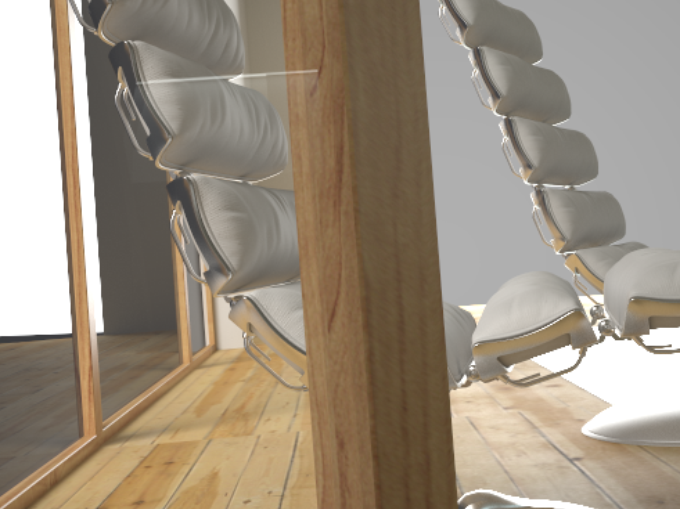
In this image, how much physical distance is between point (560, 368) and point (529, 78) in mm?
1513

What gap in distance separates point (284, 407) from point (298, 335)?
0.15 feet

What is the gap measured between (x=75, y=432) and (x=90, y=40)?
21cm

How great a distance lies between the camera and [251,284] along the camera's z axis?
750 millimetres

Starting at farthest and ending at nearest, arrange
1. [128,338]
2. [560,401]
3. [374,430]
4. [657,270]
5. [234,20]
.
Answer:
1. [560,401]
2. [657,270]
3. [374,430]
4. [234,20]
5. [128,338]

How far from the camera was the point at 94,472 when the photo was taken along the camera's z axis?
26.3 inches

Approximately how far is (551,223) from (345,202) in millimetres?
1661

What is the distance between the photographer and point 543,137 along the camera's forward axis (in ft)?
8.09

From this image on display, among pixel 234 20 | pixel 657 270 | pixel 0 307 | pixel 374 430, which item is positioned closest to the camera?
pixel 0 307

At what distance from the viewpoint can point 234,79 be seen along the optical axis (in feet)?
2.46

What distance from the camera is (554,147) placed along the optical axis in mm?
2504

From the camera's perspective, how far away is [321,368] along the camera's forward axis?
789 millimetres

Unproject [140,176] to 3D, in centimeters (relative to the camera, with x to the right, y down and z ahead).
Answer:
(-11, -4, 70)

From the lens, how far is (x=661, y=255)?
1.35 meters

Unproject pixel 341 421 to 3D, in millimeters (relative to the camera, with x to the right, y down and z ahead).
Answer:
(1, 107, 799)

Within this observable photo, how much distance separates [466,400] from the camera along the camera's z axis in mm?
3280

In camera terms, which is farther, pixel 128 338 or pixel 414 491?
pixel 414 491

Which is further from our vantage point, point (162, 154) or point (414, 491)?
point (414, 491)

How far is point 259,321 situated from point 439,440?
0.56 ft

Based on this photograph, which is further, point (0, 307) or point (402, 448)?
point (402, 448)

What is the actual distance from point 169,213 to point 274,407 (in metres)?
0.14

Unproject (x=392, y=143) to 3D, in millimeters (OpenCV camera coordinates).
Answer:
(36, -75, 827)

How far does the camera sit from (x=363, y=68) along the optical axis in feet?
2.66
